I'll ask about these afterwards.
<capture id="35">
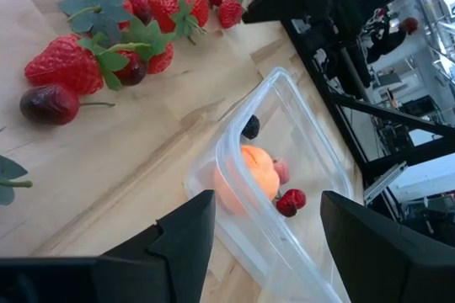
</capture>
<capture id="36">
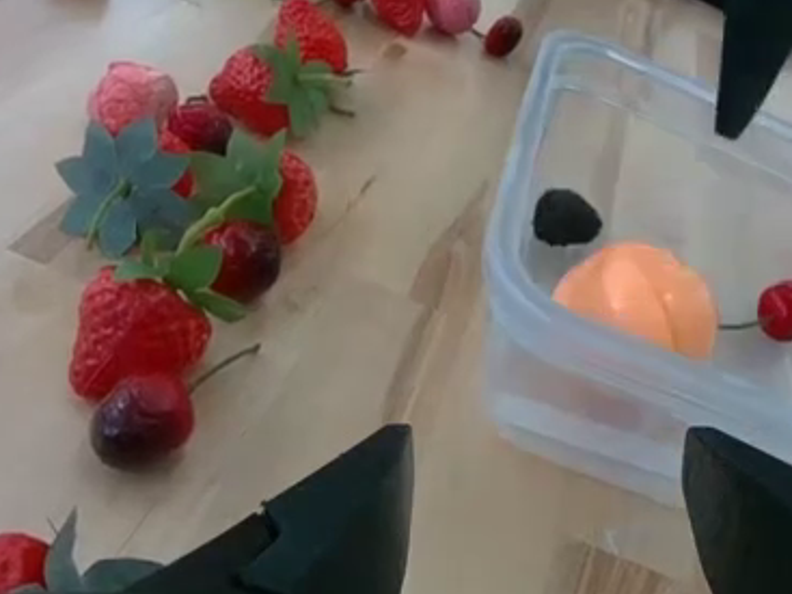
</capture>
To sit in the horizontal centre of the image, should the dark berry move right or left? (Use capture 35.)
right
